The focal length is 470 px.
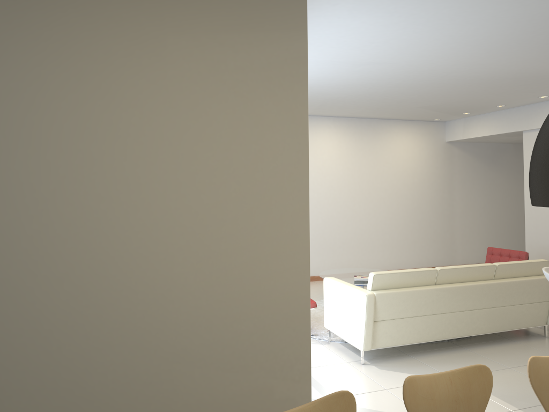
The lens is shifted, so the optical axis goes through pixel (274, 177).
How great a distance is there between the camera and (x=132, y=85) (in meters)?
2.47

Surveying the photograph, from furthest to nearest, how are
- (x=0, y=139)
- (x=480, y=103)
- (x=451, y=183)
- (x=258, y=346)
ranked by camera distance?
(x=451, y=183), (x=480, y=103), (x=258, y=346), (x=0, y=139)

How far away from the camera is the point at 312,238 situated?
913cm

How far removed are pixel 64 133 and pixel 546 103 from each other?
26.0 feet

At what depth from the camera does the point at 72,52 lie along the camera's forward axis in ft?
7.80

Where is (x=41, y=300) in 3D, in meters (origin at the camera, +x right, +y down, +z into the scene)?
(-1.13, 0.59, 2.30)

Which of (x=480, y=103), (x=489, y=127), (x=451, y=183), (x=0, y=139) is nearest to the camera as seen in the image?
(x=0, y=139)

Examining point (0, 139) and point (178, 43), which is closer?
point (0, 139)

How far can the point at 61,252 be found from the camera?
7.67 feet

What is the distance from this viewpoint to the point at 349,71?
5.79 m

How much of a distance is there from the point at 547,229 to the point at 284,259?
6.94 m

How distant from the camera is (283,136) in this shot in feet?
9.01

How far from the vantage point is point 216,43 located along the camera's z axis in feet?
8.62

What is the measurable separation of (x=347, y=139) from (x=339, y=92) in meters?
2.49

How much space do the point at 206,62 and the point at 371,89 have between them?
4630 millimetres

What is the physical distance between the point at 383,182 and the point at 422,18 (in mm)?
5948

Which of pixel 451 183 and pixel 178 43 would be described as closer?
pixel 178 43

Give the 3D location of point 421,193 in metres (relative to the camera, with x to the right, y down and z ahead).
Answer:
(3.08, 0.32, 9.98)

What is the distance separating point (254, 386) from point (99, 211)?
1.28 m

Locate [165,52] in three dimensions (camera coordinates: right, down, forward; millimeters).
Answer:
(-582, -670, 2531)

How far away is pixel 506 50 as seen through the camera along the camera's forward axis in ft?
16.2

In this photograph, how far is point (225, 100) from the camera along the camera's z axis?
2.63 meters
